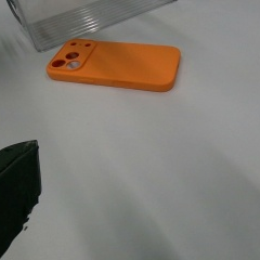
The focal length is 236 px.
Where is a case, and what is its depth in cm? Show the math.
Position in the image: (115, 65)
Endpoints: (52, 59), (177, 70)
Apparent size = √((177 - 52)² + (70 - 59)²) = 125 px
Real size ≈ 15.0 cm
Depth = focal length × real size / apparent size = 236 × 15.0 / 125 = 28.3 cm
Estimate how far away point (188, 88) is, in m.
0.25
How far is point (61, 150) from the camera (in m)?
0.21
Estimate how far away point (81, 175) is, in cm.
19.4
